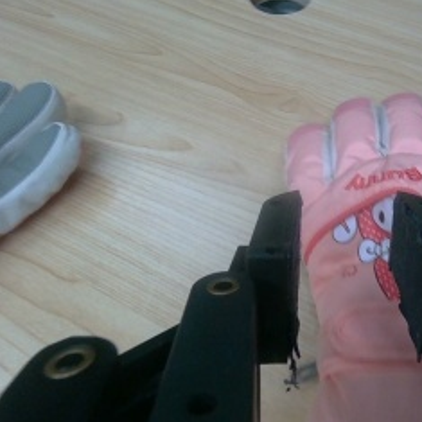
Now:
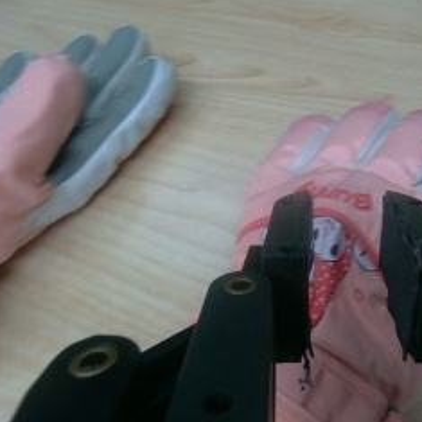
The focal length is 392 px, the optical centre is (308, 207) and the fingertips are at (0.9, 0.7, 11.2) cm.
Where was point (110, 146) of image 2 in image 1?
out of view
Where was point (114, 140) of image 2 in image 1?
out of view
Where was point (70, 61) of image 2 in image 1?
out of view
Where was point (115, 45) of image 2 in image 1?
[26, 101]
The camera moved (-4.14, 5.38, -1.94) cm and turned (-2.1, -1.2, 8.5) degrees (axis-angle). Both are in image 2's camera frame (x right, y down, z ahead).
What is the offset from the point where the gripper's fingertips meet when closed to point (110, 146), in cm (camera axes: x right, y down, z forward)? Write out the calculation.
Match in image 1: out of view, so can't triangulate
Depth ≈ 20.2 cm
Right of the camera = (x − centre x) × depth / focal length = (110 − 308) × 20.2 / 392 = -10.2 cm
Down from the camera = (y − centre y) × depth / focal length = (146 − 207) × 20.2 / 392 = -3.1 cm
Offset = (right, down, depth) − fingertips = (-10.2, -3.1, 20.2) − (0.9, 0.7, 11.2) = (-11.1, -3.8, 9.0) cm
Between the fingers? no
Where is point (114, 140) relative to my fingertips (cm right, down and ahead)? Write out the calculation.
Match in image 1: out of view, so can't triangulate
Depth ≈ 20.3 cm
Right of the camera = (x − centre x) × depth / focal length = (114 − 308) × 20.3 / 392 = -10.0 cm
Down from the camera = (y − centre y) × depth / focal length = (140 − 207) × 20.3 / 392 = -3.5 cm
Offset = (right, down, depth) − fingertips = (-10.0, -3.5, 20.3) − (0.9, 0.7, 11.2) = (-10.9, -4.2, 9.1) cm
Between the fingers? no
